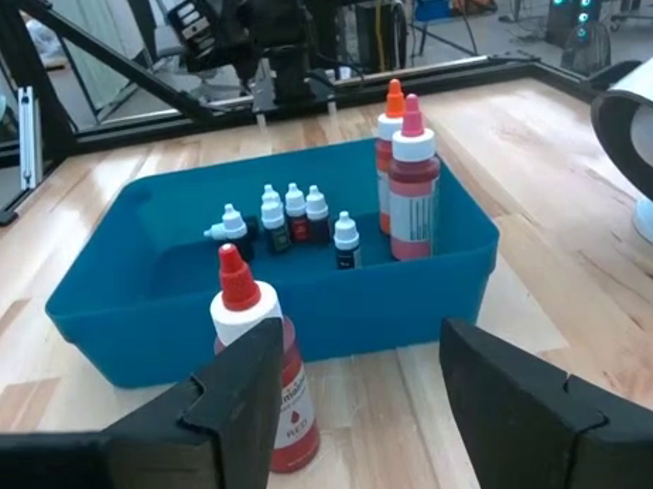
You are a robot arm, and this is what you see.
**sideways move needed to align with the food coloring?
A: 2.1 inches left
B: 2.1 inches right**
B: 2.1 inches right

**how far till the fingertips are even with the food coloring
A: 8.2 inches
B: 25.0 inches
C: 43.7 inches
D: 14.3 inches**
A: 8.2 inches

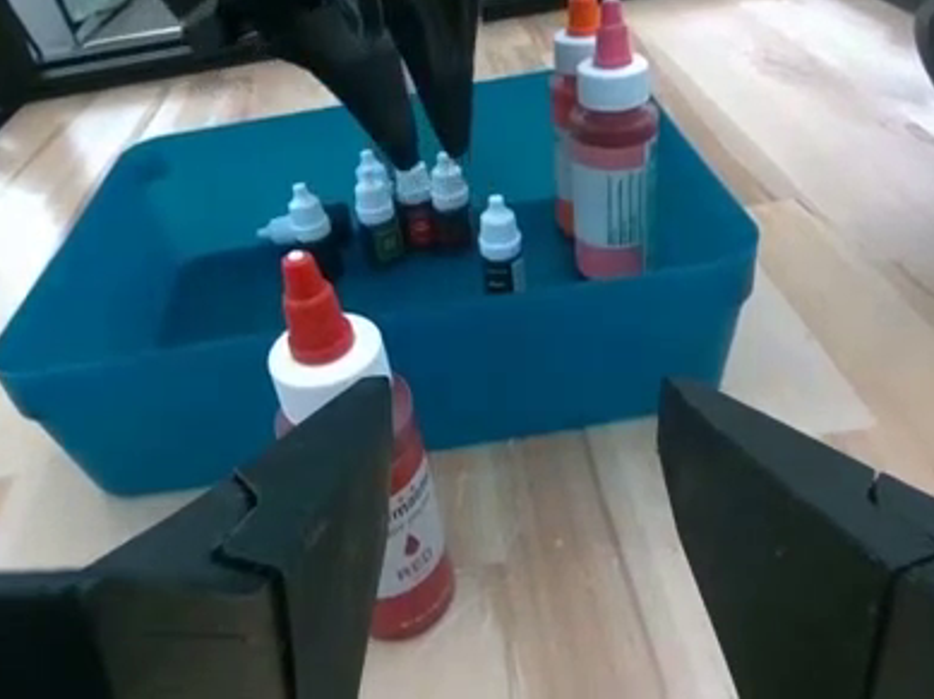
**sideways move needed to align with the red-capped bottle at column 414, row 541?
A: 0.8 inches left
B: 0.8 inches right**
A: 0.8 inches left

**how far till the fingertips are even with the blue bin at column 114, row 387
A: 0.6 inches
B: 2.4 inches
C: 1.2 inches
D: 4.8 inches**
D: 4.8 inches

